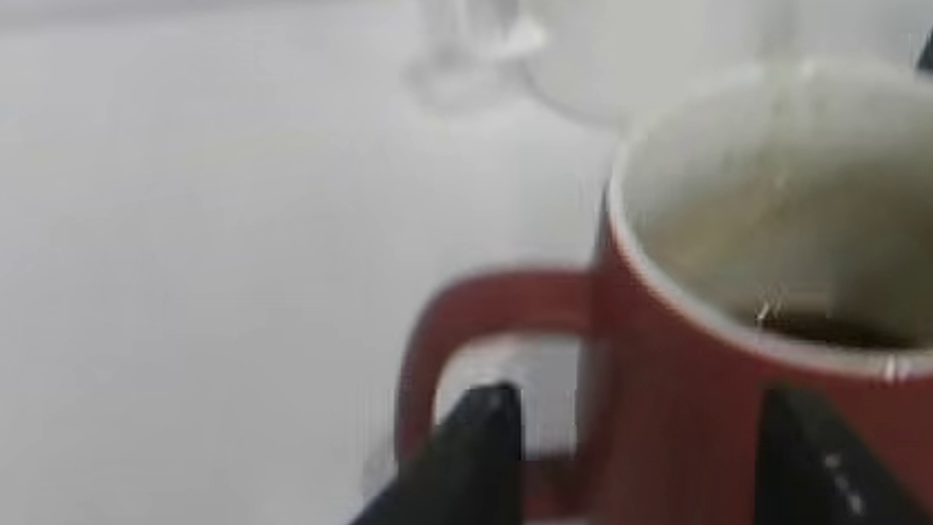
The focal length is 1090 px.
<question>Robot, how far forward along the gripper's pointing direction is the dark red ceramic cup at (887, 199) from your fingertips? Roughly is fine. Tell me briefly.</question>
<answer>Around 10 cm to go.</answer>
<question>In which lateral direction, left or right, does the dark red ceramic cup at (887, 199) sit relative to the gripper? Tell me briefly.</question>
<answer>It's right for the dark red ceramic cup at (887, 199).</answer>
